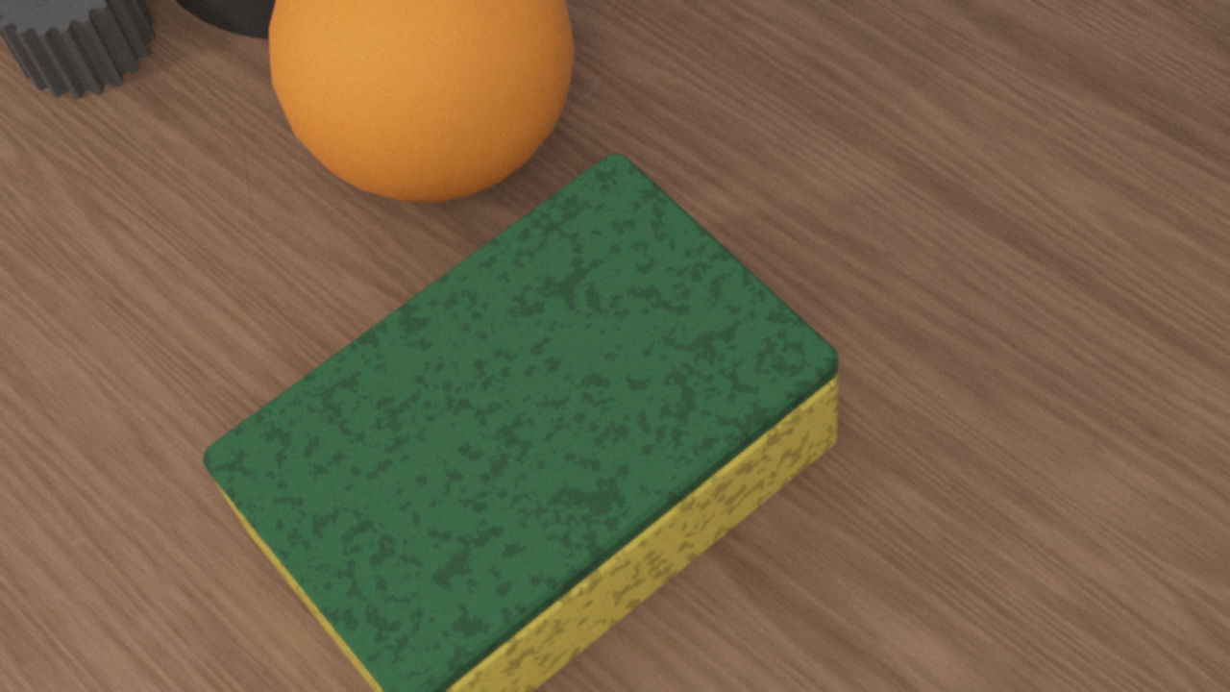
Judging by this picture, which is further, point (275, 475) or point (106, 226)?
point (106, 226)

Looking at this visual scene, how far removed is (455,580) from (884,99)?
0.162 meters

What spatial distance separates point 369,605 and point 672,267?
0.090 meters

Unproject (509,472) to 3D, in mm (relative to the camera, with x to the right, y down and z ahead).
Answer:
(-20, 24, 338)

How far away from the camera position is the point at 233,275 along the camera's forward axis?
41.0cm

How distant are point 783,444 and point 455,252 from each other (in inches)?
3.83

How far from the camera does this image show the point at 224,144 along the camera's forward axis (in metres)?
0.429

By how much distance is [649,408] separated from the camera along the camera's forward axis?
0.341 m

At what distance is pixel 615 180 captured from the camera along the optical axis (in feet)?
1.211

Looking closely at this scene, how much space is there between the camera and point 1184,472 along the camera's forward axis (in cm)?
36.2

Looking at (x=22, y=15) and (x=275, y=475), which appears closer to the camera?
(x=275, y=475)

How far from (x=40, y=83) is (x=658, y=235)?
17.6 cm

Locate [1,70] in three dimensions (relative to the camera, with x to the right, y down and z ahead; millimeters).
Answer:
(-153, -69, 448)

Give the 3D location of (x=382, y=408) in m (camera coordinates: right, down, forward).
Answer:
(-0.045, 0.012, 0.347)

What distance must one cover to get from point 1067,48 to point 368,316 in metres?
0.173

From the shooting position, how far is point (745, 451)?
0.343m

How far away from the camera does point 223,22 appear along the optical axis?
44.4 cm

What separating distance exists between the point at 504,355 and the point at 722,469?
48 mm

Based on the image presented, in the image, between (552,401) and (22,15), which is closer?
(552,401)

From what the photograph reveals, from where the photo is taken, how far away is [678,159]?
414mm

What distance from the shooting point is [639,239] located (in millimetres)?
361
